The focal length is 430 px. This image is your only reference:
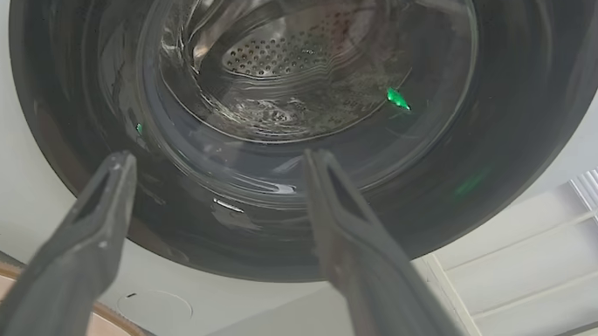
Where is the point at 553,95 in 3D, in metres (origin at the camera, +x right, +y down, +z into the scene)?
(0.222, -0.065, 0.407)

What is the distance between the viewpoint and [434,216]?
1.631 feet

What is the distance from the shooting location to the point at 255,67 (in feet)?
1.49

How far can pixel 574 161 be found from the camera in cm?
53.0

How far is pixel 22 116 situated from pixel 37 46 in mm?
113

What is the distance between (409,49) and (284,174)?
0.645ft

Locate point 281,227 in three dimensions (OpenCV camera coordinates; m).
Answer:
(-0.022, 0.069, 0.510)

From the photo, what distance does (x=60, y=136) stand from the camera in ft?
1.25

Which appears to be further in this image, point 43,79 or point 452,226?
point 452,226

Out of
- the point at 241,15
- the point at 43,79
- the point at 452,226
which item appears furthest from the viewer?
the point at 452,226

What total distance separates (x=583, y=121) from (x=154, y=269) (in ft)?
1.79

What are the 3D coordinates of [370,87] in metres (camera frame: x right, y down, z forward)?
(0.076, -0.088, 0.476)

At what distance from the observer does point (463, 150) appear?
455 millimetres

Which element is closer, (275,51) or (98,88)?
(98,88)

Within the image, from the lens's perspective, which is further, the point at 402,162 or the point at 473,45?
the point at 402,162

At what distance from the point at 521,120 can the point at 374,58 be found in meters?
0.15

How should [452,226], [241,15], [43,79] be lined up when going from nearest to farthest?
1. [43,79]
2. [241,15]
3. [452,226]

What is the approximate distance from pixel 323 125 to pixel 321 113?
0.053ft

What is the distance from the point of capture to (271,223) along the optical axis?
0.51 m

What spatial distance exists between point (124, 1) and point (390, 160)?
0.32 metres

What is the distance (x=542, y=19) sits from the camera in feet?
1.19

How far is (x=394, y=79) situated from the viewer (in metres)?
0.46

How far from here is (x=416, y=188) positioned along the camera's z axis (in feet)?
1.59
